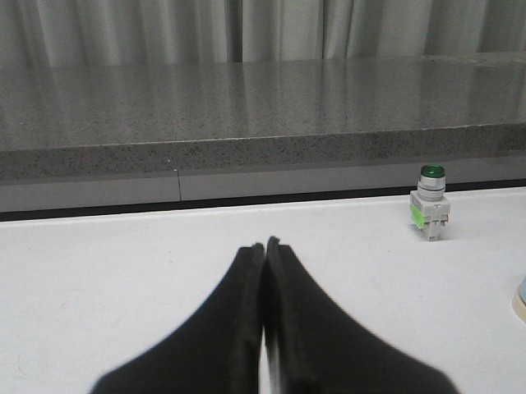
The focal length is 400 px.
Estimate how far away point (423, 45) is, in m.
1.118
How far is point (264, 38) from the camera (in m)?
1.078
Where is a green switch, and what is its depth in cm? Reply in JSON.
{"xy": [430, 203], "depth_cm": 43.4}
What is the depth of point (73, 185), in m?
0.512
